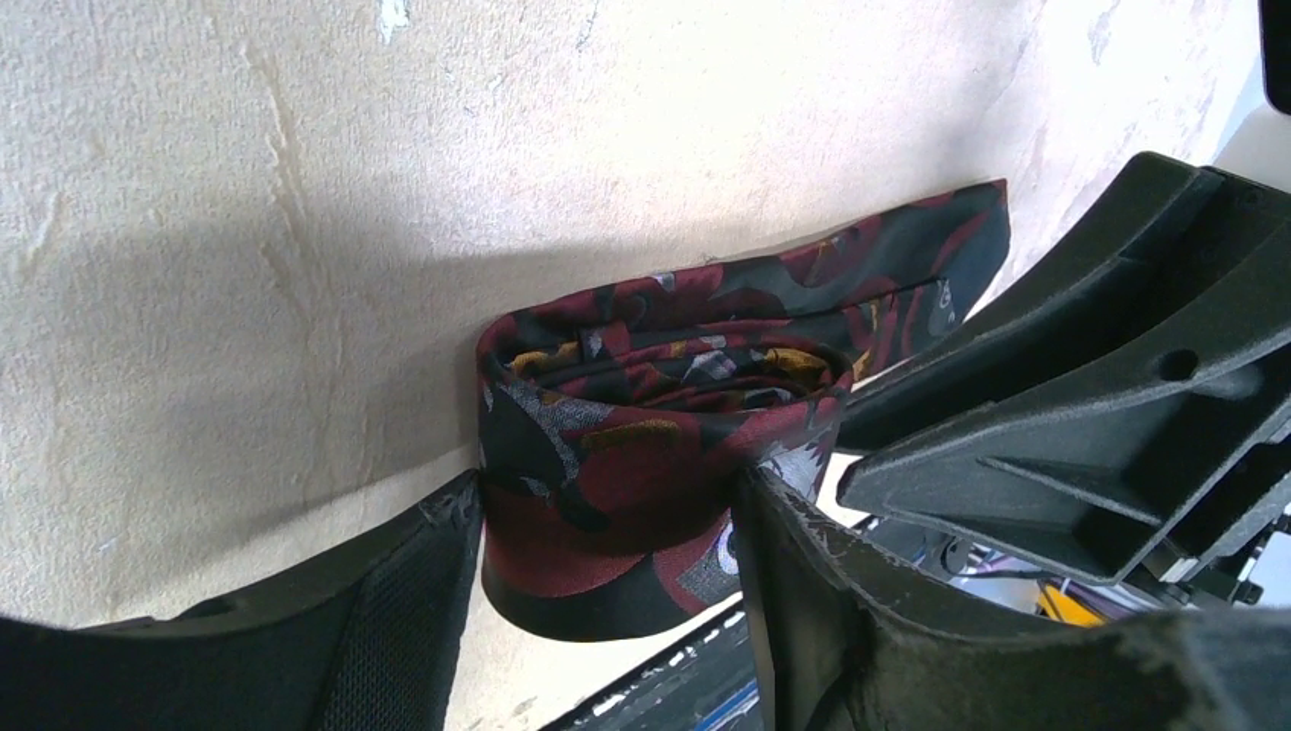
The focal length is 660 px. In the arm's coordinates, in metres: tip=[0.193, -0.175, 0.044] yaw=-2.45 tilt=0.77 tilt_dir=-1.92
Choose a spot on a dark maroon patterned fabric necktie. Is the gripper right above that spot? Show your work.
Dark maroon patterned fabric necktie: pixel (670, 379)
Spot straight below the gripper: (621, 482)
Gap right in the picture: about 0.025 m
Gap up in the picture: about 0.013 m
Picture right, in the arm's axes = (cos(yaw), sin(yaw)) = (cos(-2.45), sin(-2.45)) = (-0.770, -0.638)
Picture up, in the arm's axes = (-sin(yaw), cos(yaw)) = (0.638, -0.770)
Move = gap right * picture right + gap up * picture up = 0.025 * (-0.770, -0.638) + 0.013 * (0.638, -0.770) = (-0.011, -0.026) m
Goal = tip + move = (0.193, -0.175) + (-0.011, -0.026) = (0.182, -0.201) m
Distance to move = sqrt((-0.011)^2 + (-0.026)^2) = 0.028 m
Lined up (within 0.02 m)? 0.028 >= 0.02, so no
